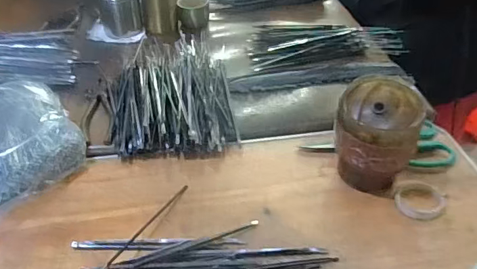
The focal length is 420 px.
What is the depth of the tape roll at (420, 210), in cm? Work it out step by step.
Opposite edges: (393, 201), (446, 201)
True size ≈ 5.9 cm
Size in the image = 446 - 393 = 53 px
Depth = focal length * true size / size in the image = 420 * 5.9 / 53 = 46.8 cm
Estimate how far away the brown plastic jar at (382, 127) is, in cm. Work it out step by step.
Opposite edges: (379, 75), (379, 194)
True size ≈ 13.5 cm
Size in the image = 194 - 75 = 119 px
Depth = focal length * true size / size in the image = 420 * 13.5 / 119 = 47.6 cm
